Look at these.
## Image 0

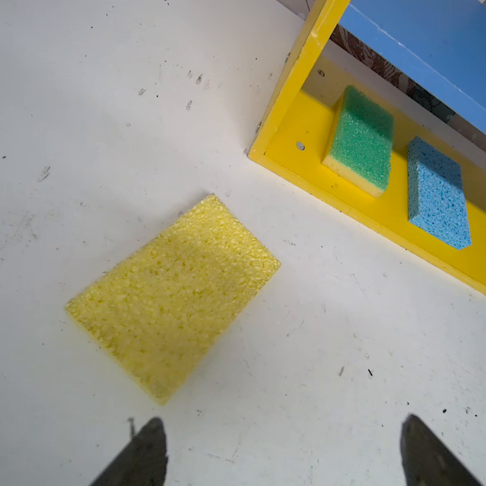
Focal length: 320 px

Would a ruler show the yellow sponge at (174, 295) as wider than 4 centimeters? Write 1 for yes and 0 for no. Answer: 1
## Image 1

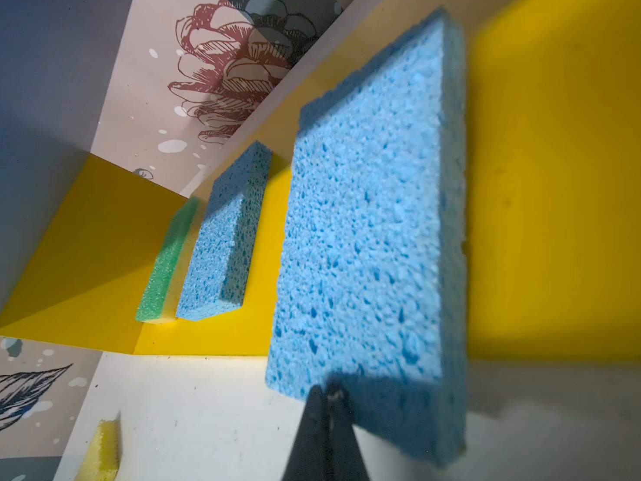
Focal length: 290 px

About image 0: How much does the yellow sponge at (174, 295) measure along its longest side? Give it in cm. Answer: ~11.8 centimeters.
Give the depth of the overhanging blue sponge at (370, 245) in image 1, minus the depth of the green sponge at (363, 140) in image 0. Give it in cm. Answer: -24.5 centimeters.
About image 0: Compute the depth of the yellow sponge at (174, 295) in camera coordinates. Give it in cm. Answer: ~20.4 centimeters.
